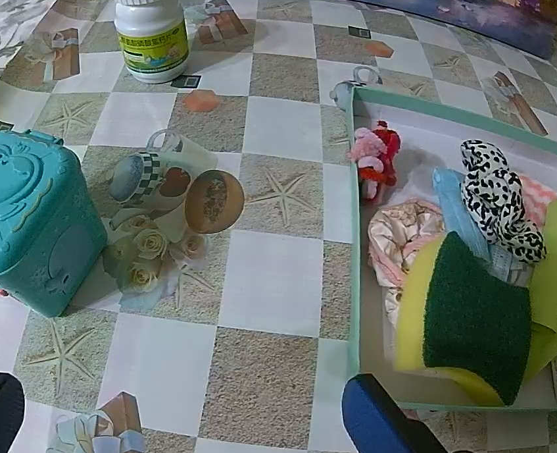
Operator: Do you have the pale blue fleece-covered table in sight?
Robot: No
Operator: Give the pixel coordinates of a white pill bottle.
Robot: (150, 24)
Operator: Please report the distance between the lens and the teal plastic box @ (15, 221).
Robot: The distance between the lens and the teal plastic box @ (15, 221) is 15.6 centimetres.
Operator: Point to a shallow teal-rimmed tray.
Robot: (355, 234)
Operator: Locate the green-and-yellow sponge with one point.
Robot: (469, 323)
